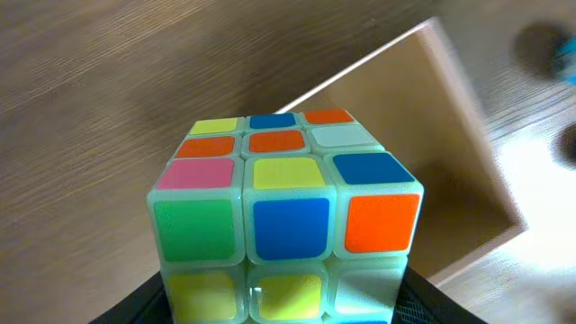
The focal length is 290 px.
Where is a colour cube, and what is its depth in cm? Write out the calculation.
Location: (283, 190)
Opposite edges: (151, 217), (417, 216)
Span in pixels = sqrt((417 - 151)^2 + (217 - 216)^2) = 266 px
Real span: about 5.7 cm
Distance = focal length * real span / span in pixels = 290 * 5.7 / 266 = 6.2 cm
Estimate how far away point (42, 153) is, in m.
0.30
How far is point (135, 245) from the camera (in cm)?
31.7
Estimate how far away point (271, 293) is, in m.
0.07
